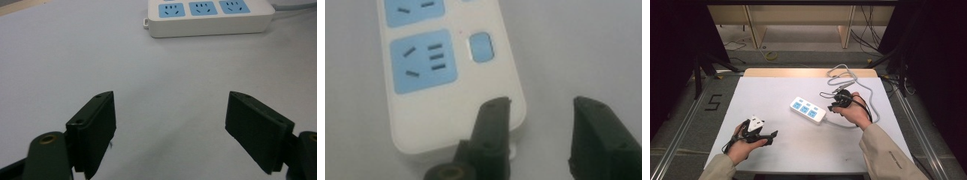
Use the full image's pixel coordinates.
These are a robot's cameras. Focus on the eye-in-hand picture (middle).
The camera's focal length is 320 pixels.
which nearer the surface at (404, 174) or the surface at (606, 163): surface at (606, 163)
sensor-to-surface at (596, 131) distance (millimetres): 79
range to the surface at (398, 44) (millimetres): 183
